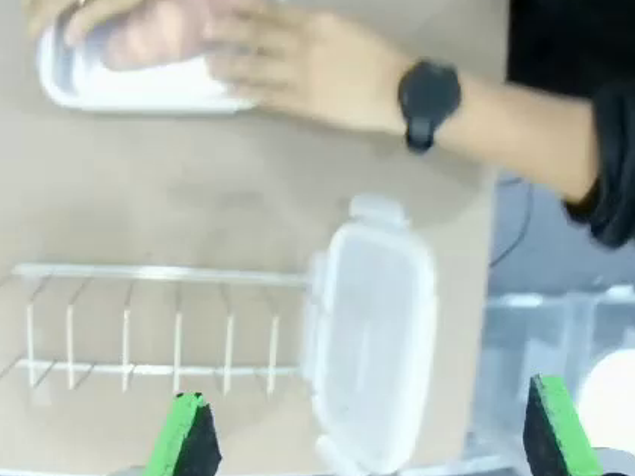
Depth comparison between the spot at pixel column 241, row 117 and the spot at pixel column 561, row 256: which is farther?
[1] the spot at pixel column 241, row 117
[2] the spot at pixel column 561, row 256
2
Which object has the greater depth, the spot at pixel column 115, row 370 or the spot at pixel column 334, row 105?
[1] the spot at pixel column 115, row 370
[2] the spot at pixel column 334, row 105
1
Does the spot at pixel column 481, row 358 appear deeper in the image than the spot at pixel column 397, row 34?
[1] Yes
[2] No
1
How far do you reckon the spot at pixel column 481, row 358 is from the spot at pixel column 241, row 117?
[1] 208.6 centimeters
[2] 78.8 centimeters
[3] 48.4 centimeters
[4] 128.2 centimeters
4
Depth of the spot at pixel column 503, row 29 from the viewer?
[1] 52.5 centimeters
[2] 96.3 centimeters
1
